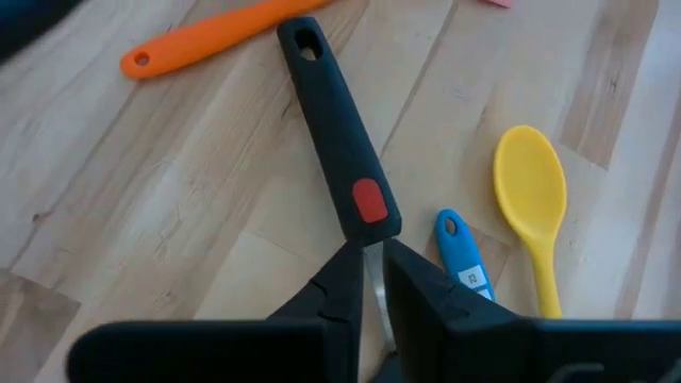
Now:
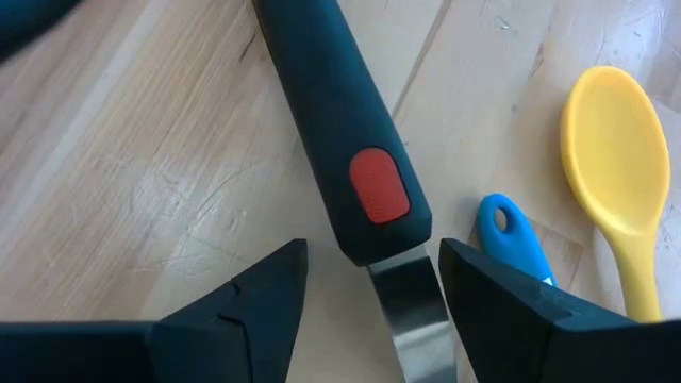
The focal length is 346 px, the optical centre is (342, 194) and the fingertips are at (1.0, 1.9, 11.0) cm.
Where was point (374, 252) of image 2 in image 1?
[365, 240]
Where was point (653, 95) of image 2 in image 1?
[564, 142]
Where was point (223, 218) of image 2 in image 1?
[268, 218]
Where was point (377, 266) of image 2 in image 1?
[367, 248]
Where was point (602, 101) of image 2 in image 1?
[520, 149]
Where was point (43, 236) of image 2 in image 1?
[161, 223]
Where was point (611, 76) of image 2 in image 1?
[526, 133]
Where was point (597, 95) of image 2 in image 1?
[517, 145]
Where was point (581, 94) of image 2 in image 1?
[506, 144]
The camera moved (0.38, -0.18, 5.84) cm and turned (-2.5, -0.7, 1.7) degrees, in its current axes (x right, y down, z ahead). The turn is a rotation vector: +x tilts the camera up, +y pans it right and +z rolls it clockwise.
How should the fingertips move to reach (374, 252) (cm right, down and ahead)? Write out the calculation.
In image 1: (365, 240)
Lens distortion: small
Corrected for the turn = (365, 240) rotated by (2.5, 0.7, -1.7) degrees = (370, 224)
Disparity in y = 224 - 252 = -28 px
Pixels from centre = 224 - 194 = 30 px
Depth = (focal length · move down - pixels from centre · move ahead) / disparity = (346 · (-0.18) - 30 · 5.84) / (-28) = (-62.28 - 175.2) / (-28) = -237.48 / (-28) = 8.5 cm
Right of the camera = (x - centre x) · depth / focal length = (374 - 342) · 8.5 / 346 = 0.8 cm
Down from the camera = (y - centre y) · depth / focal length = (252 - 194) · 8.5 / 346 = 1.4 cm
From the fingertips = (right, down, depth) - fingertips = (0.8, 1.4, 8.5) - (1.0, 1.9, 11.0) = (-0.2, -0.5, -2.5) cm
Would the fingertips close on that exact spot? maybe
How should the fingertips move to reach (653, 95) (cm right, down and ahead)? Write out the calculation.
In image 1: (564, 142)
Lens distortion: small
Corrected for the turn = (564, 142) rotated by (2.5, 0.7, -1.7) degrees = (570, 119)
Disparity in x = 570 - 653 = -83 px
Pixels from centre = 570 - 342 = 228 px
Depth = (focal length · move right - pixels from centre · move ahead) / disparity = (346 · 0.38 - 228 · 5.84) / (-83) = (131.48 - 1331.52) / (-83) = -1200.04 / (-83) = 14.5 cm
Right of the camera ≈ 13.2 cm
Down from the camera ≈ -4.2 cm
From the fingertips = (right, down, depth) - fingertips = (13.2, -4.2, 14.5) - (1.0, 1.9, 11.0) = (12.2, -6.1, 3.5) cm
Would the fingertips close on that exact spot? no
